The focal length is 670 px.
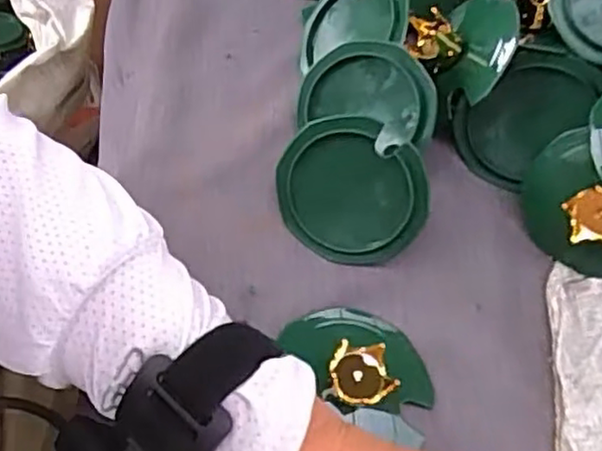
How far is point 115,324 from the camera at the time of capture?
0.227 metres

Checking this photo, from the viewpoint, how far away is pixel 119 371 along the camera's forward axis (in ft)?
0.743

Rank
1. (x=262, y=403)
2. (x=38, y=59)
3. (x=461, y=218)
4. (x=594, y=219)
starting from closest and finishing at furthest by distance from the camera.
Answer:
(x=262, y=403), (x=594, y=219), (x=461, y=218), (x=38, y=59)

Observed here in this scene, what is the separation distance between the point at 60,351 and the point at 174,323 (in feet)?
0.143

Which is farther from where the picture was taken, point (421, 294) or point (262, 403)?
point (421, 294)

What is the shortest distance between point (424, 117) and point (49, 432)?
0.968 ft

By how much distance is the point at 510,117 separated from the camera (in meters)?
0.391

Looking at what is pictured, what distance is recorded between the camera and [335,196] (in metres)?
0.357

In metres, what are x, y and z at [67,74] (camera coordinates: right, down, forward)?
(-0.188, -0.122, 0.516)

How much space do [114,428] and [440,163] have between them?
0.767ft

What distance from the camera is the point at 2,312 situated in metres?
0.233

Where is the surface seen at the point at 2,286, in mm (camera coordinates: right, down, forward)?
(-108, 23, 231)

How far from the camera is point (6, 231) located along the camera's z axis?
232 mm

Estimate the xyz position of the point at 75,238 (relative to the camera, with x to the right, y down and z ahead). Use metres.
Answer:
(-0.081, 0.005, 0.233)

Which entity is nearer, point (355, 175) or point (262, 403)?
point (262, 403)

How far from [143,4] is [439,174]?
9.08 inches

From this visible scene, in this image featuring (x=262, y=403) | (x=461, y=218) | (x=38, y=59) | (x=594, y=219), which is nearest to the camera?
(x=262, y=403)

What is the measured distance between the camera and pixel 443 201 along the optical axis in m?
0.389

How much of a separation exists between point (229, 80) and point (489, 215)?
167 millimetres

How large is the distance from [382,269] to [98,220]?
0.557ft

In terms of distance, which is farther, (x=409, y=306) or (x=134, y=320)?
(x=409, y=306)

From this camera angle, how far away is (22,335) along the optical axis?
0.744 ft

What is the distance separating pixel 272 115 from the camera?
1.319 feet
